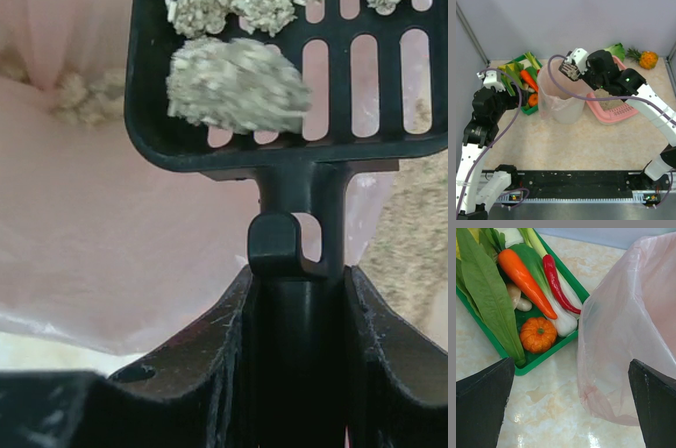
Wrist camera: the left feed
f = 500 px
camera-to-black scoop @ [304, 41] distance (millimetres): 154
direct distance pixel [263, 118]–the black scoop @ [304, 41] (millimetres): 30
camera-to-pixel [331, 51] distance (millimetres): 151
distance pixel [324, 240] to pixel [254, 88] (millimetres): 52
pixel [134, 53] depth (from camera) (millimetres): 154
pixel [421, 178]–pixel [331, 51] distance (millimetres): 390
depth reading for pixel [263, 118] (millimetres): 150
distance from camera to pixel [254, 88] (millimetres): 151
